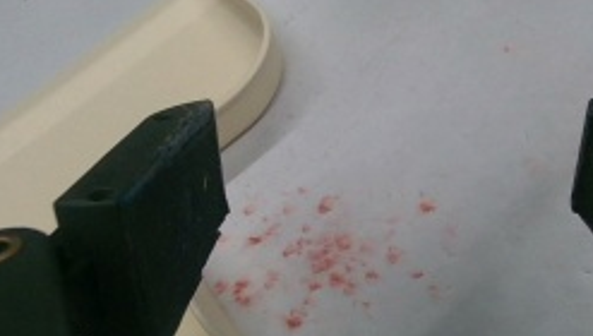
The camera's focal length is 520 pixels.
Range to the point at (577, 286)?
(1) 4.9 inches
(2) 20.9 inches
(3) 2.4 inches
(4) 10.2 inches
1
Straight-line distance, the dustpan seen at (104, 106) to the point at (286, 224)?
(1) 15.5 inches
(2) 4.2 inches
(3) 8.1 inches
2
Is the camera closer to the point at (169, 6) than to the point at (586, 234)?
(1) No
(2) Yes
1
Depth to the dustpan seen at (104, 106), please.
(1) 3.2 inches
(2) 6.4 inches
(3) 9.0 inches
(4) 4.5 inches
3
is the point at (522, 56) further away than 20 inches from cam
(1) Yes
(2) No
2
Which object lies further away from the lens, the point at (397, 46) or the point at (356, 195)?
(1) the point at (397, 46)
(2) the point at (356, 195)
1
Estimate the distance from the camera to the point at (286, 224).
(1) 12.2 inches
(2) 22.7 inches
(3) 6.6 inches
3
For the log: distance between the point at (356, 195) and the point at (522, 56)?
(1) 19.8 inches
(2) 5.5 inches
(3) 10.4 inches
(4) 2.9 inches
4
